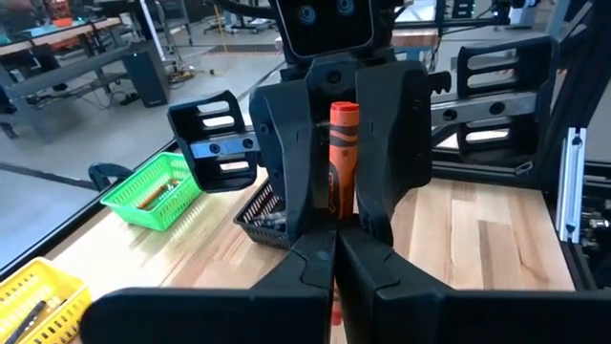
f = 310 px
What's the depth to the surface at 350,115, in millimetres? 95 mm.
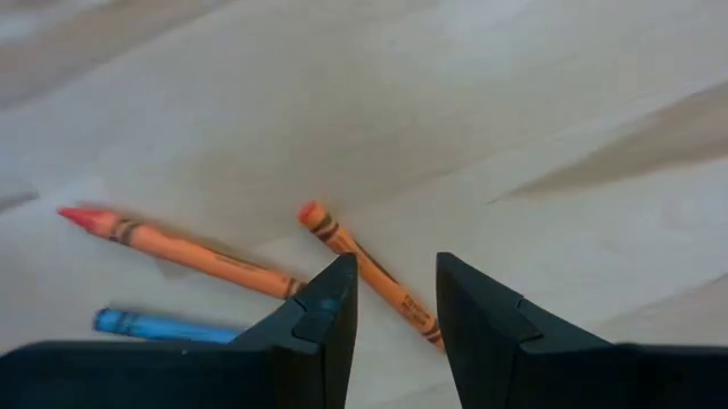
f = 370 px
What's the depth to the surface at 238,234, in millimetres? 133 mm.
